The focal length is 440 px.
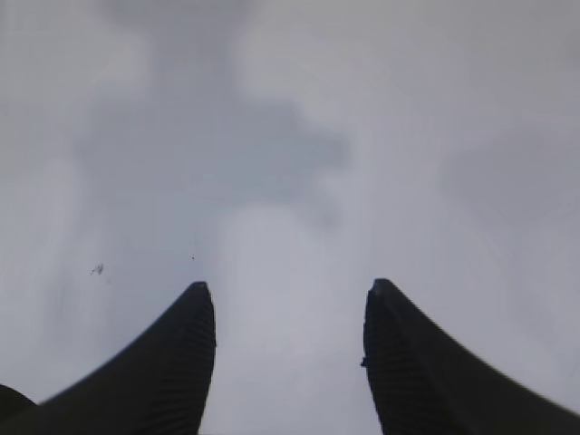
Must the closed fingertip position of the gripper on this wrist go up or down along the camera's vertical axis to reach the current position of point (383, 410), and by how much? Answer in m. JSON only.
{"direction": "down", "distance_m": 0.023}

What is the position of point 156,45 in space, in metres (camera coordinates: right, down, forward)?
(-0.084, -0.096, 0.278)

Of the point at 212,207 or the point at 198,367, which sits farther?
the point at 212,207

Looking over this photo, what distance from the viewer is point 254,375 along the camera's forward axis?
281mm

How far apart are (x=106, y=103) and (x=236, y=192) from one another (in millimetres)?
96

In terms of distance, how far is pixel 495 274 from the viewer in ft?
0.96

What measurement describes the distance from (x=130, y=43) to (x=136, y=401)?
0.842ft

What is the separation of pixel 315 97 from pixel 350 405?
0.20 meters

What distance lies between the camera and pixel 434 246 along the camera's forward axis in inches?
11.42

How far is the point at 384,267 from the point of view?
0.943 ft

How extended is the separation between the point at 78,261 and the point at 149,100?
0.11m

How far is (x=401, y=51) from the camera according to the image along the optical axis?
0.952 feet

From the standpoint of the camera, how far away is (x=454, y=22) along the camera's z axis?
29.3 centimetres

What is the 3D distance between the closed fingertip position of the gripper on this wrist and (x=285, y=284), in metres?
0.16

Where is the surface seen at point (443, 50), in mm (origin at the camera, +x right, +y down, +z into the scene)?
(99, -98, 292)

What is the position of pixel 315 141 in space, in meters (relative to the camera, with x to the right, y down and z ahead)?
(0.015, -0.038, 0.285)

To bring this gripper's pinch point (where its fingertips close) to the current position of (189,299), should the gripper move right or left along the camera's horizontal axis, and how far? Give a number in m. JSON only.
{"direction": "left", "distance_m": 0.023}

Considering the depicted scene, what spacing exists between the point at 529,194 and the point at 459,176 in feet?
0.16

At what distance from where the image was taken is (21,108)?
272 millimetres

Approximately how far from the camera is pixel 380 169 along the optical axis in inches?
11.33

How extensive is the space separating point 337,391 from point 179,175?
169 millimetres

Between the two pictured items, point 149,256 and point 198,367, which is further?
point 149,256

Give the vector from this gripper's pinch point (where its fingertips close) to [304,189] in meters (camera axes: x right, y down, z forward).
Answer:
(0.010, -0.032, 0.163)

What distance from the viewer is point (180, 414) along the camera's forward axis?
0.284ft

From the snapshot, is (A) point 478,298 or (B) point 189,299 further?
(A) point 478,298
